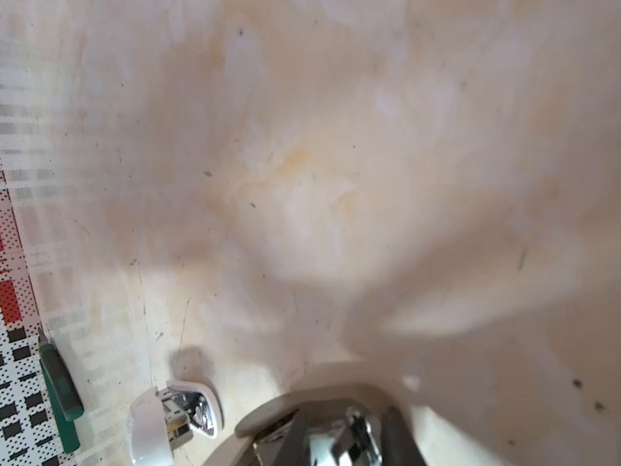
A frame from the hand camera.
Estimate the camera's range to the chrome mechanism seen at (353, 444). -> 10.0 centimetres
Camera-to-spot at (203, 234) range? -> 17.2 centimetres
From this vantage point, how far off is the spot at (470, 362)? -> 8.5 centimetres
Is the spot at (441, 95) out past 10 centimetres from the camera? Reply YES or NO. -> NO
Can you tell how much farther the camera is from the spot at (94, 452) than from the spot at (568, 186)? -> 43.5 centimetres
